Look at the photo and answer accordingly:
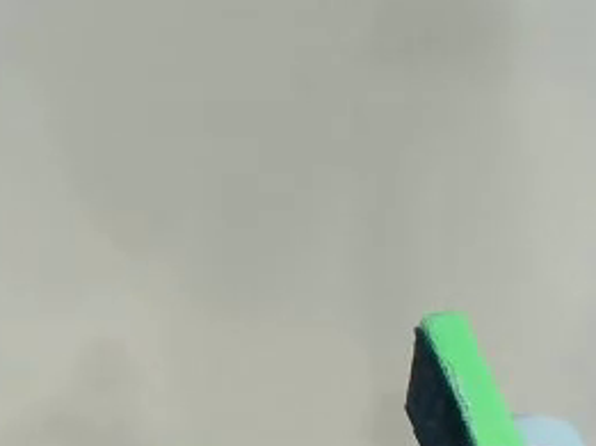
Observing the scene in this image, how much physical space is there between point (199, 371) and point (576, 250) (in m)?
0.158

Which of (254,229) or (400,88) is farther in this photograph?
(400,88)

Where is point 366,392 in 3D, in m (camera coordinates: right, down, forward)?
(0.026, 0.063, 0.306)

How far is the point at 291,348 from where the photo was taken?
308 mm

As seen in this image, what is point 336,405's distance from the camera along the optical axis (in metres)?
0.304

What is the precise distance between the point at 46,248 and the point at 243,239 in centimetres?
7.6

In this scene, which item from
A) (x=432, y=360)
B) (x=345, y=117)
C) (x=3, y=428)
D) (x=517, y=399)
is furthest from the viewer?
(x=345, y=117)

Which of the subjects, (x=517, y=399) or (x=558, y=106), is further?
(x=558, y=106)

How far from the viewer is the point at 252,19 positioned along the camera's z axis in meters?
0.344

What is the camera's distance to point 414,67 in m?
0.345

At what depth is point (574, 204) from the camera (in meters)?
0.336

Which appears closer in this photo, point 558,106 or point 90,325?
point 90,325

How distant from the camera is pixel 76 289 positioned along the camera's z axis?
305 millimetres

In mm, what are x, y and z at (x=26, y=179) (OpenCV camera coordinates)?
(-107, -16, 314)

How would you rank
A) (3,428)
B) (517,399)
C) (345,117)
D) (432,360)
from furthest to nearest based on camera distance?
1. (345,117)
2. (517,399)
3. (3,428)
4. (432,360)

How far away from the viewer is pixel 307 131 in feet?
1.090

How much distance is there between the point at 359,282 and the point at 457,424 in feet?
0.665

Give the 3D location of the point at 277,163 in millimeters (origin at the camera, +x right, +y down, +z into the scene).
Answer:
(-8, -23, 327)

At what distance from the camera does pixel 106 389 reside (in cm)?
29.6

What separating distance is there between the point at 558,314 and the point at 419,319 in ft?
0.191

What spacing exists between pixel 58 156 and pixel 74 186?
14mm

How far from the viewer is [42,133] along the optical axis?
12.61 inches

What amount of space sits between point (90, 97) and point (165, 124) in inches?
1.31
